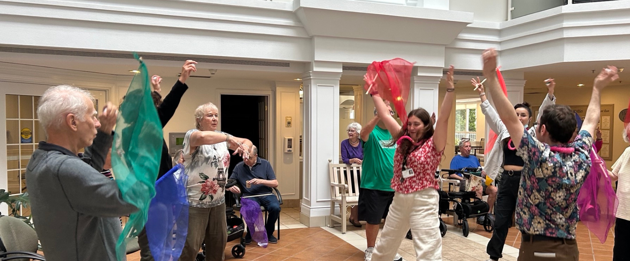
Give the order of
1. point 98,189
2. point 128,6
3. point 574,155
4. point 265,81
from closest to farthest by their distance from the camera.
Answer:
point 98,189 → point 574,155 → point 128,6 → point 265,81

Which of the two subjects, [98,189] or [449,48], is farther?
[449,48]

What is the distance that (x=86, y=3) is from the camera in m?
5.12

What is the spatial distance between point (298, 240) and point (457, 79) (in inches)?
153

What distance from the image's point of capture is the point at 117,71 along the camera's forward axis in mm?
6527

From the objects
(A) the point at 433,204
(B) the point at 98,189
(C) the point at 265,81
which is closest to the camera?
(B) the point at 98,189

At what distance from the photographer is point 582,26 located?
6.01m

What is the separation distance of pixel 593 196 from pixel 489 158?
1.57 metres

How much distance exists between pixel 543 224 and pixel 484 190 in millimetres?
4893

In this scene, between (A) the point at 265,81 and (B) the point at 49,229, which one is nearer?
(B) the point at 49,229

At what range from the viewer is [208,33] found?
18.7 feet

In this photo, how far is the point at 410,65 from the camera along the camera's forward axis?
356cm

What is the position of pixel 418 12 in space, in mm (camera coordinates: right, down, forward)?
(1484, -1699, 6184)

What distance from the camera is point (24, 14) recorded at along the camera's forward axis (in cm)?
484

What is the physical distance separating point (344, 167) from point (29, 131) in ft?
14.9

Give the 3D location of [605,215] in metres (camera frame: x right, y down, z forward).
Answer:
(1.75, 0.51, 2.59)

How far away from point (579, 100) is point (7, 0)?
39.7 feet

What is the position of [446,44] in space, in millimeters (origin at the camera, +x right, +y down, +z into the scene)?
(2051, -1337, 6719)

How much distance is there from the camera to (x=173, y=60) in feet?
18.8

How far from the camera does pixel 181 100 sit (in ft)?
25.4

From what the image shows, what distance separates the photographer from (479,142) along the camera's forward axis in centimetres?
1828

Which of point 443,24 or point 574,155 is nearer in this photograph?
point 574,155

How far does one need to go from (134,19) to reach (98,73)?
1.97 metres
